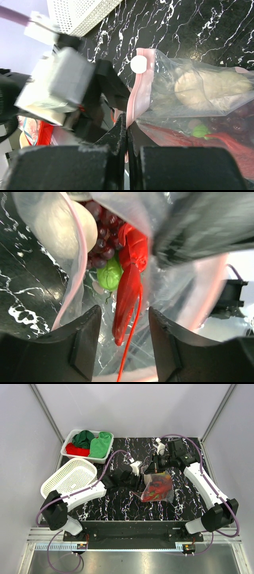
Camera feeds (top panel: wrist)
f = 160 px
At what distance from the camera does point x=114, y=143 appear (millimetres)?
Close to 79 millimetres.
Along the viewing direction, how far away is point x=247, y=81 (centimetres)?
Close to 26.8 centimetres.
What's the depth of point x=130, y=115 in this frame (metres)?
0.124 metres.
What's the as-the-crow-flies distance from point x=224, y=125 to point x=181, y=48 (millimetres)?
approx 189 millimetres
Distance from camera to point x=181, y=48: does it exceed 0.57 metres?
nope
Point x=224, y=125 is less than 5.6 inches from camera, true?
nope
